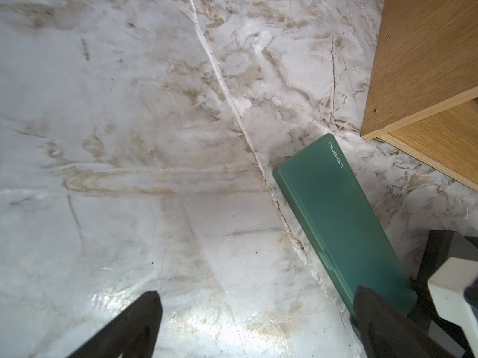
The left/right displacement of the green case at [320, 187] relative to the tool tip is 5.9 cm right.
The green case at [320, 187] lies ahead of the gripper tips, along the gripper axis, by 10.8 cm.
